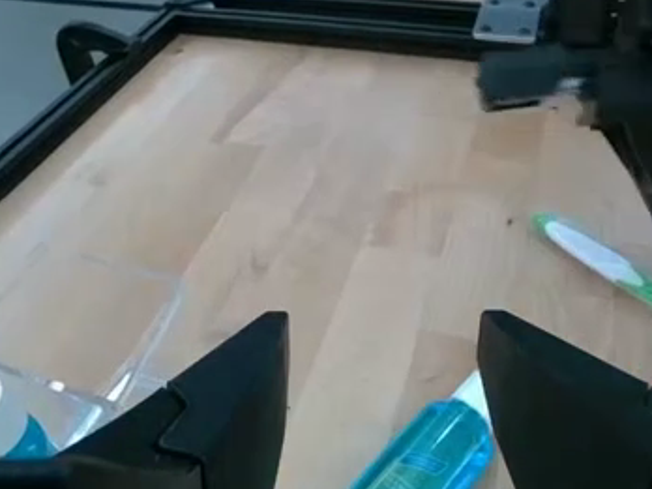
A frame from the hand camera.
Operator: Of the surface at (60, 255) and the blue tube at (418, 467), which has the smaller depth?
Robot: blue tube at (418, 467)
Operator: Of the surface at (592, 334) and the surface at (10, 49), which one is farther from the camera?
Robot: surface at (10, 49)
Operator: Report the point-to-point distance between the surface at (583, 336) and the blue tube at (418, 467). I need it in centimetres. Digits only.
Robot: 11.7
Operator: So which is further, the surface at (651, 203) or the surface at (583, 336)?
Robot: surface at (583, 336)
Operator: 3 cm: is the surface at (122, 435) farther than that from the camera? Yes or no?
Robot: Yes.
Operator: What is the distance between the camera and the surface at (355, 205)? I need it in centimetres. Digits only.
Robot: 38.3
